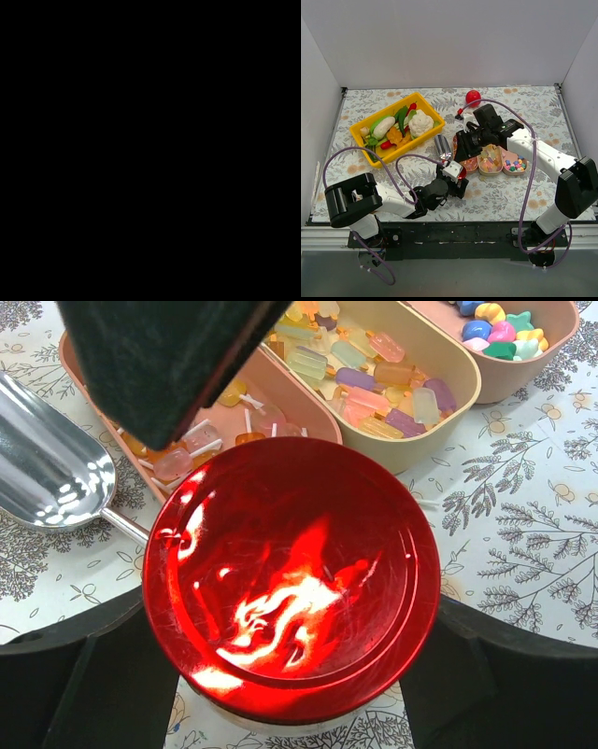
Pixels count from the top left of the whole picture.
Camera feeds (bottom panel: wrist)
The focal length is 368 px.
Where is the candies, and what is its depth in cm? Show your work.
Pixel: (373, 385)
Endpoints: (335, 373), (376, 382)
Span in pixels = √((376 - 335)² + (382 - 373)²) = 42 px
Actual span ≈ 3.0 cm
Depth = focal length × actual span / span in pixels = 368 × 3.0 / 42 = 26.3 cm
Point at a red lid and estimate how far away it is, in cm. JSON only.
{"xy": [291, 581], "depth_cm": 8.2}
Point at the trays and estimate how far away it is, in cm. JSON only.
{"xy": [469, 385], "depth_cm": 22.3}
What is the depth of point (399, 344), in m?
0.26
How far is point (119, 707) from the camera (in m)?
0.08
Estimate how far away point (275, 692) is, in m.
0.07
